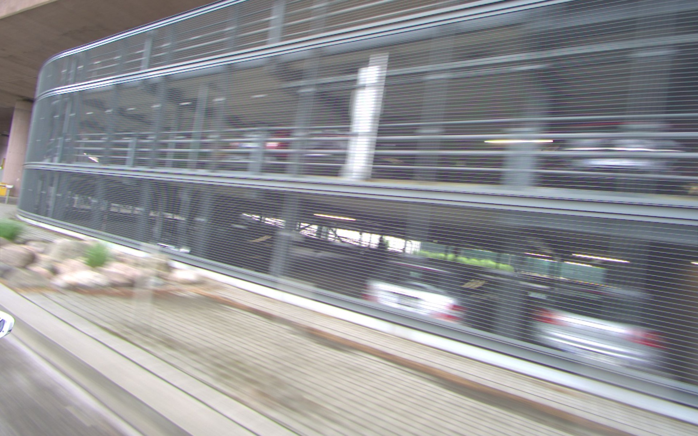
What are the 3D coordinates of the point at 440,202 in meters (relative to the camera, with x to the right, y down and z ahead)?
(1.27, -0.35, 5.10)

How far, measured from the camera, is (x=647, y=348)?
5.02 metres

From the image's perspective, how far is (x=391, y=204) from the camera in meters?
6.11

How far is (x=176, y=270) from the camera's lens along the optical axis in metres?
8.07

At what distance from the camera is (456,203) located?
496 cm

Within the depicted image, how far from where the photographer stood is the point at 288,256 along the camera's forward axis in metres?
6.56

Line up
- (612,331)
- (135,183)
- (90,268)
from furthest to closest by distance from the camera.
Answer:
(135,183) → (90,268) → (612,331)

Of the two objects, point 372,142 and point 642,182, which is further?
point 372,142

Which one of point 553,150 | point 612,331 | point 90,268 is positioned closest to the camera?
point 553,150

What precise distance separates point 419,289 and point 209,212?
16.1 feet

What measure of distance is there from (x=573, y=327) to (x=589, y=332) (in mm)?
204

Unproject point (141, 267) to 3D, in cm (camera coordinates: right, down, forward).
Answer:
(-404, 75, 693)

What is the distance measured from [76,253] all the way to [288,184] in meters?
4.30

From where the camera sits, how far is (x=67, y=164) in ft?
38.5

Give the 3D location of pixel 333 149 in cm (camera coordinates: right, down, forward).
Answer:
(-29, -133, 630)

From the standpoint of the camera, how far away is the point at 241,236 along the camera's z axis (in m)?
7.17

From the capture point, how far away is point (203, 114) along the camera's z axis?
816cm

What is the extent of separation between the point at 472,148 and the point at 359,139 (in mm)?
1942

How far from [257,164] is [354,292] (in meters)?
5.16

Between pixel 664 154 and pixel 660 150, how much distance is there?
12cm

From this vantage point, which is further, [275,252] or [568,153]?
[275,252]

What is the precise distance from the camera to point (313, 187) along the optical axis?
631cm

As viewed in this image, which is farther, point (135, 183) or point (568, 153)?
point (135, 183)
